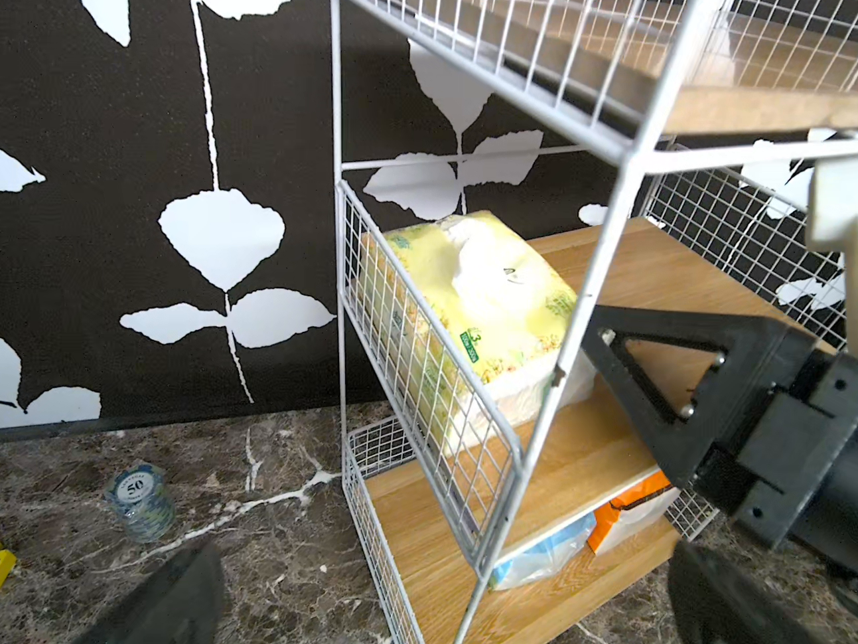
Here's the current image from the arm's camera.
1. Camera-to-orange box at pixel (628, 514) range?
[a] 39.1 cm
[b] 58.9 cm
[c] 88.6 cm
a
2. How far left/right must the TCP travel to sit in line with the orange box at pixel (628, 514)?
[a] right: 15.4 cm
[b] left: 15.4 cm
a
